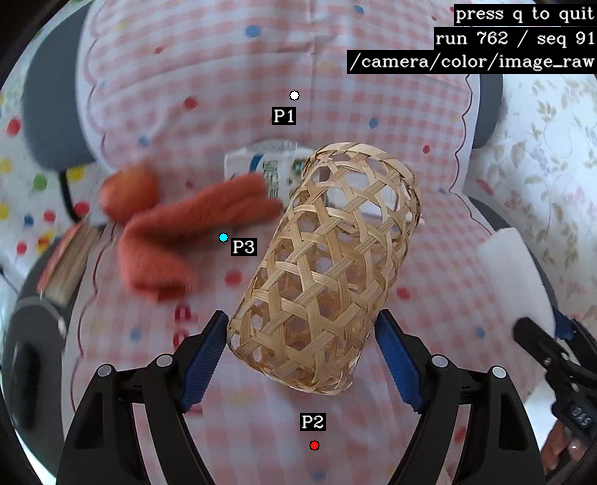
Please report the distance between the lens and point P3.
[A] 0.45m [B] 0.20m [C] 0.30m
B

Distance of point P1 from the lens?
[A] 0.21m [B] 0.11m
A

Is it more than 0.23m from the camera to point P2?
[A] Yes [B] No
B

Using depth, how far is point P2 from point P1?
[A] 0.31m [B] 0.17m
A

